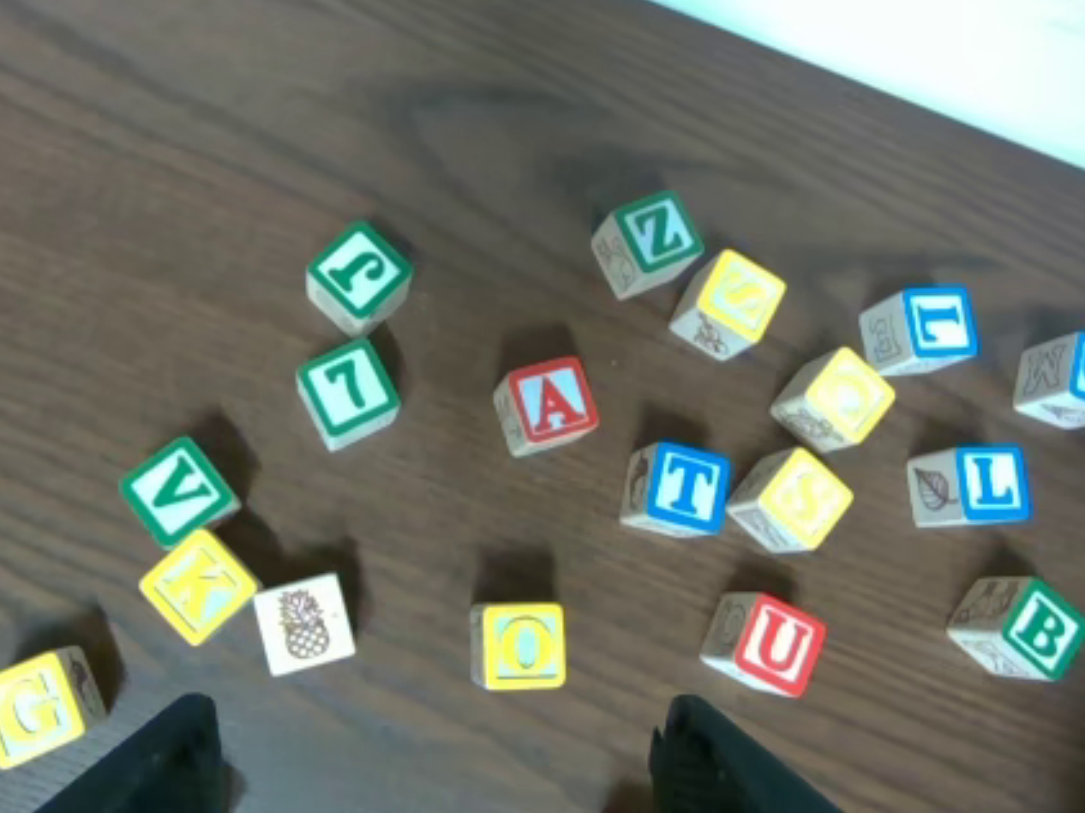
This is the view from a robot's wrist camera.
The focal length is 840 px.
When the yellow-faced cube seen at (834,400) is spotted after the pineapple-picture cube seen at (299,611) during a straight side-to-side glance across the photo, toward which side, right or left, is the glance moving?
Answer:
Right
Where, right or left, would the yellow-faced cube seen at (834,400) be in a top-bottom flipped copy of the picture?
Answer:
Right
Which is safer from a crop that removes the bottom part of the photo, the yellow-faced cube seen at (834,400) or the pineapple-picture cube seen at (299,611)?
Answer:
The yellow-faced cube
